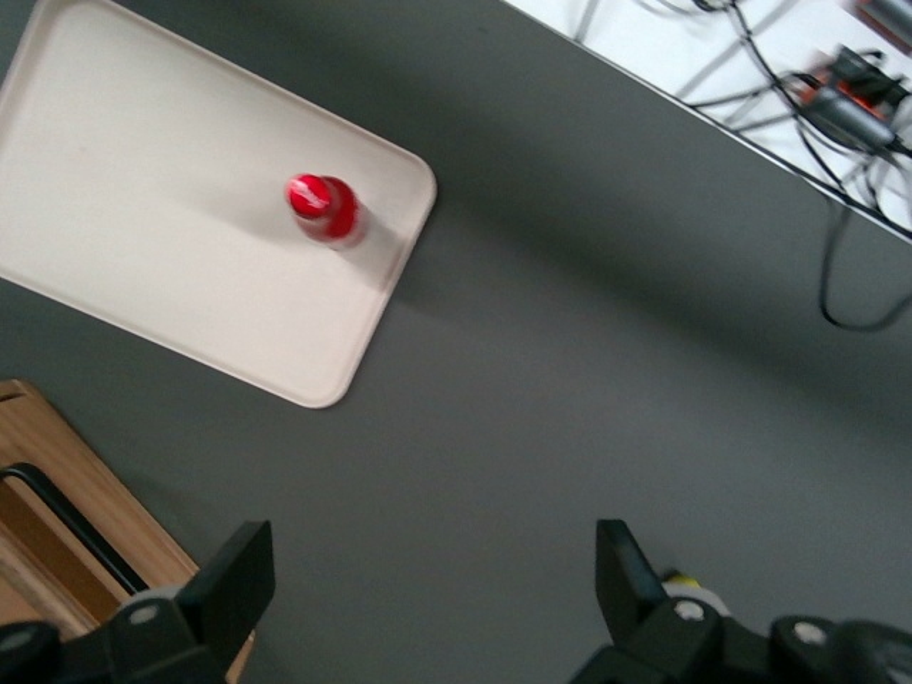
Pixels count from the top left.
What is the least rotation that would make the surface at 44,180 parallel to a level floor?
around 1°

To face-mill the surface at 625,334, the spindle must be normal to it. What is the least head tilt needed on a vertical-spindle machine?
around 0°

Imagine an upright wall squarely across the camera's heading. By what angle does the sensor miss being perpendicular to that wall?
around 9°

